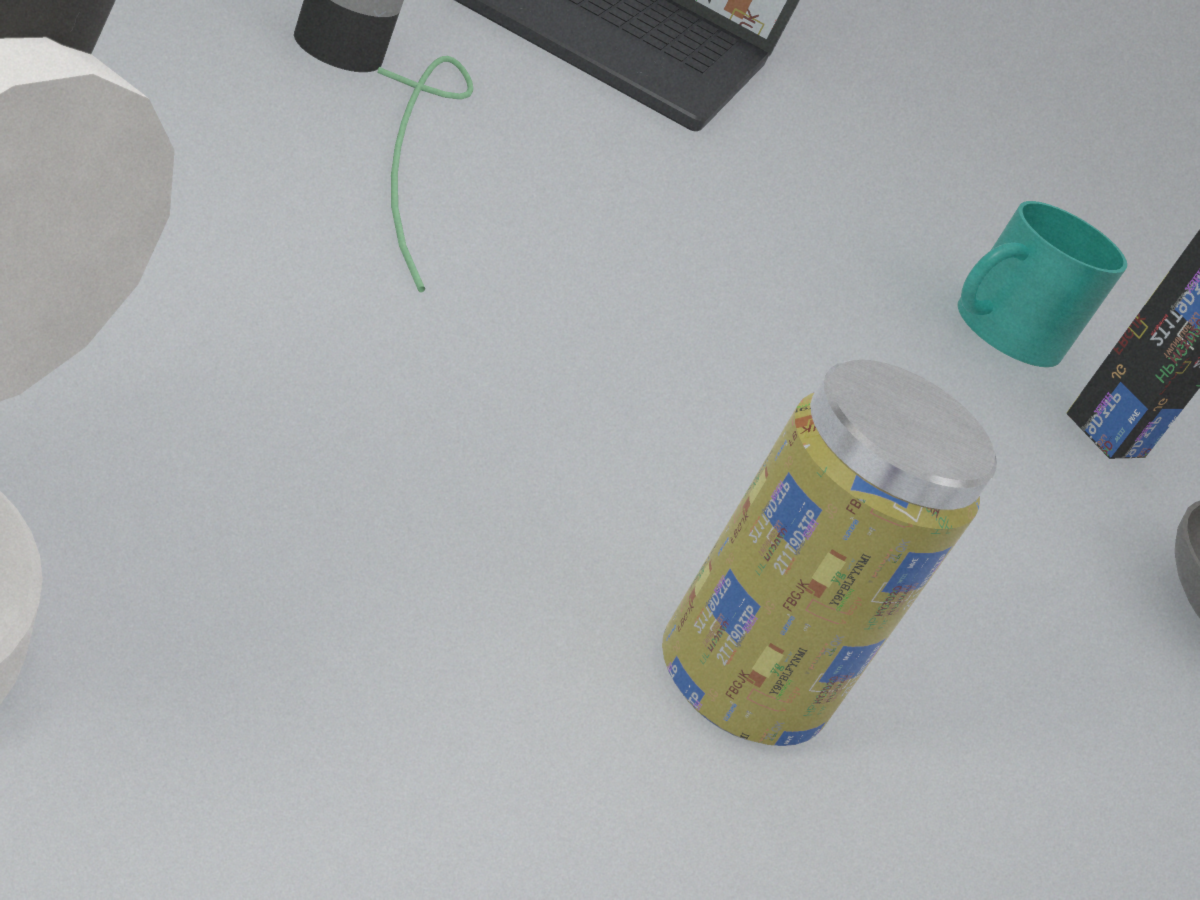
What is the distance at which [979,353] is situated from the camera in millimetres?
1020

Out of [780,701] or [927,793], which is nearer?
[780,701]

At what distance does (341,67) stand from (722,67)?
36.5cm

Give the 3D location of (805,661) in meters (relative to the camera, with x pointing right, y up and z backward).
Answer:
(0.082, -0.084, -0.600)

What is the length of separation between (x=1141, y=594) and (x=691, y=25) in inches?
25.18

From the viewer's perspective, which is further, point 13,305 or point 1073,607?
point 1073,607

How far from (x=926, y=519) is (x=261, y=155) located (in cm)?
46.6

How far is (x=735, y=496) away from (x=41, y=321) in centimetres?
43.2

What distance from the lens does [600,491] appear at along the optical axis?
2.397 ft

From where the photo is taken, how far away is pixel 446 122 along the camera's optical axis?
3.190 ft

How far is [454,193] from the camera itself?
904 mm

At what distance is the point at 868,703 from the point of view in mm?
686

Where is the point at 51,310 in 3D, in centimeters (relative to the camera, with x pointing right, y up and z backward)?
(-14.7, 3.8, -40.6)

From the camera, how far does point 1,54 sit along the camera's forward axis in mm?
353

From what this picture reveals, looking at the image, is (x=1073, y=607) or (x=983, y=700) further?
(x=1073, y=607)

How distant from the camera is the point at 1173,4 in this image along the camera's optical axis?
2195 millimetres

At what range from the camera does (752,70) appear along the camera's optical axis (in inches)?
48.84
